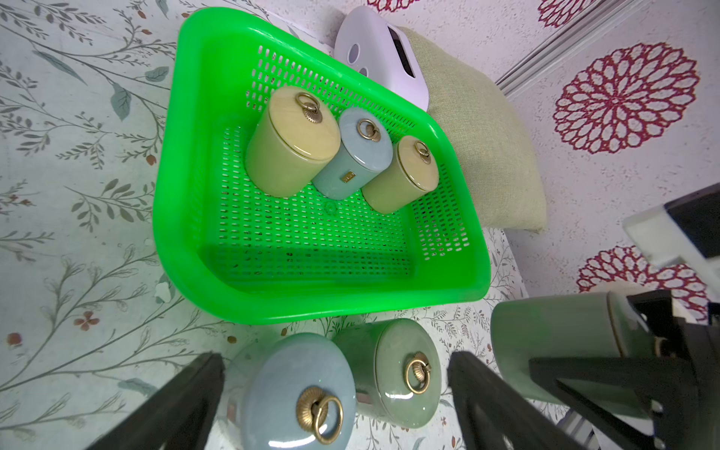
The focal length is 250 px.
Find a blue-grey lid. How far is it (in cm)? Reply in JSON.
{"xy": [368, 152], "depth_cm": 28.0}
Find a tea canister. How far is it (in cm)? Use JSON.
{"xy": [293, 144], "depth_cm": 22.7}
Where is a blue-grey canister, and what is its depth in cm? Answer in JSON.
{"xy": [286, 405], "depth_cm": 14.9}
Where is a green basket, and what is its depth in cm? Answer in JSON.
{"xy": [263, 258], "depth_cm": 26.3}
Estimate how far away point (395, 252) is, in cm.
38.2
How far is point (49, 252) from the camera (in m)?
0.180
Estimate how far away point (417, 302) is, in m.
0.234
